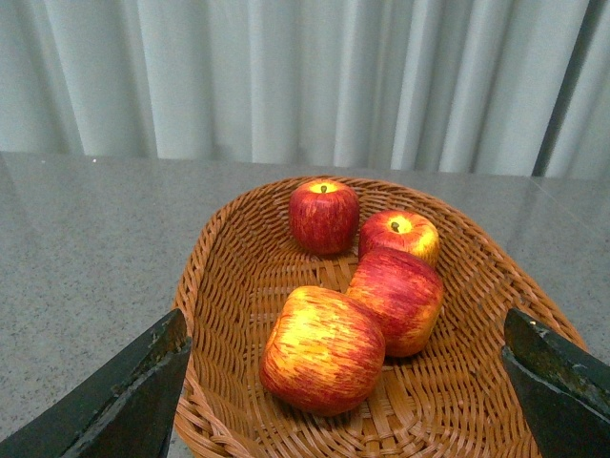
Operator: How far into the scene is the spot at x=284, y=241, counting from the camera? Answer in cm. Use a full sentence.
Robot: The spot at x=284, y=241 appears at a camera distance of 39.4 centimetres.
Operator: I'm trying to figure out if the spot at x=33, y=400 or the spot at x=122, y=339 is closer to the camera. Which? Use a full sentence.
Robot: Comparing the spot at x=33, y=400 with the spot at x=122, y=339, the nearer to the camera is the spot at x=33, y=400.
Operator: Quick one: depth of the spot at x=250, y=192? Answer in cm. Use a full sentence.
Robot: The spot at x=250, y=192 lies at roughly 38.2 centimetres from the camera.
